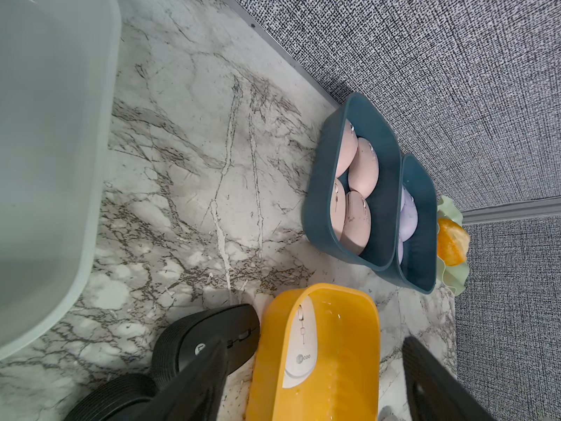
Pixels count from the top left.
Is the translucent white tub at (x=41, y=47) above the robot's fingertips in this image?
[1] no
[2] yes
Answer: 2
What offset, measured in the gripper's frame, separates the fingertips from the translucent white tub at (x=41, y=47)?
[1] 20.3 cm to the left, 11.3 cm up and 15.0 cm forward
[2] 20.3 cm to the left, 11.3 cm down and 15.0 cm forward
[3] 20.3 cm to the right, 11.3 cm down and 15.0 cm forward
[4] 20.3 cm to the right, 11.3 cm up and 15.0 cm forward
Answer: 1
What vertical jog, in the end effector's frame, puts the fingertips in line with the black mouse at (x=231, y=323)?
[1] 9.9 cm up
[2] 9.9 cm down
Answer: 2
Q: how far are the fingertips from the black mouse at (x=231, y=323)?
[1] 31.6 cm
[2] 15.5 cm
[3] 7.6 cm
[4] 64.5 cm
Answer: 2
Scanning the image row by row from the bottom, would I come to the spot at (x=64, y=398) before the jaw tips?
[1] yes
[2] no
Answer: 1
